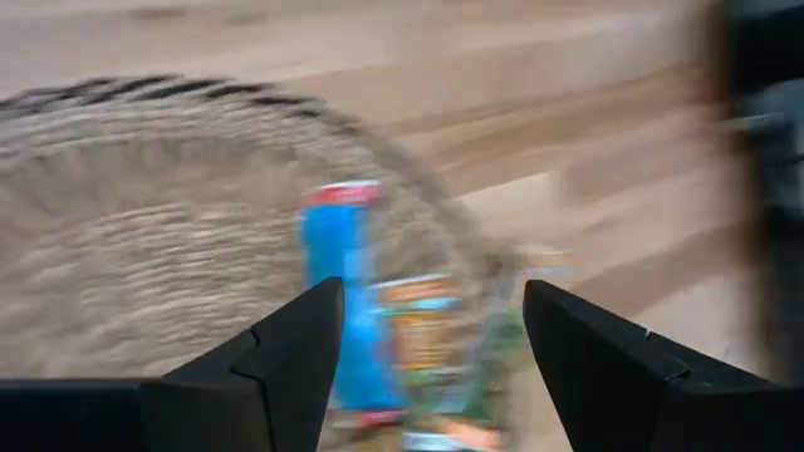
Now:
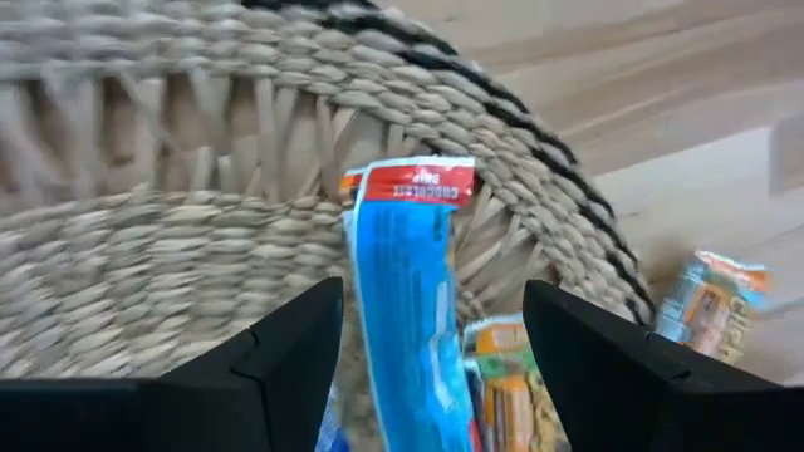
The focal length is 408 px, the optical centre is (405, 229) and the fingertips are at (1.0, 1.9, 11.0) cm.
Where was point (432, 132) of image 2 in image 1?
[353, 170]
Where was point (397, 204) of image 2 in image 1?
[339, 208]
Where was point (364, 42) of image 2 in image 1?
[313, 122]
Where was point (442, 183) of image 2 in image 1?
[358, 195]
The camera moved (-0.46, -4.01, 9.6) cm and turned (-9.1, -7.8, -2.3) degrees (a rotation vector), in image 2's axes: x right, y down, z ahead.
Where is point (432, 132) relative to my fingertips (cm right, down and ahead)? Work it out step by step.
In image 1: (353, 170)
Lens distortion: small
Corrected for the turn = (353, 170) rotated by (9.1, 7.8, 2.3) degrees = (412, 101)
Shift in y = 101 - 132 = -31 px
Pixels from centre = 101 - 229 = -128 px
Depth = (focal length * move down - pixels from centre * move ahead) / shift = (408 * (-4.01) - (-128) * 9.6) / (-31) = (-1636.08 - (-1228.8)) / (-31) = -407.28 / (-31) = 13.1 cm
Right of the camera = (x - centre x) * depth / focal length = (432 - 405) * 13.1 / 408 = 0.9 cm
Down from the camera = (y - centre y) * depth / focal length = (132 - 229) * 13.1 / 408 = -3.1 cm
Offset = (right, down, depth) - fingertips = (0.9, -3.1, 13.1) - (1.0, 1.9, 11.0) = (-0.1, -5.0, 2.1) cm
Between the fingers? no
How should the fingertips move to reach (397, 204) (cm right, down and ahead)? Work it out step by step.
In image 1: (339, 208)
Lens distortion: small
Corrected for the turn = (339, 208) rotated by (9.1, 7.8, 2.3) degrees = (397, 141)
Shift in y = 141 - 204 = -63 px
Pixels from centre = 141 - 229 = -88 px
Depth = (focal length * move down - pixels from centre * move ahead) / shift = (408 * (-4.01) - (-88) * 9.6) / (-63) = (-1636.08 - (-844.8)) / (-63) = -791.28 / (-63) = 12.6 cm
Right of the camera = (x - centre x) * depth / focal length = (397 - 405) * 12.6 / 408 = -0.2 cm
Down from the camera = (y - centre y) * depth / focal length = (204 - 229) * 12.6 / 408 = -0.8 cm
Offset = (right, down, depth) - fingertips = (-0.2, -0.8, 12.6) - (1.0, 1.9, 11.0) = (-1.2, -2.7, 1.6) cm
Between the fingers? no
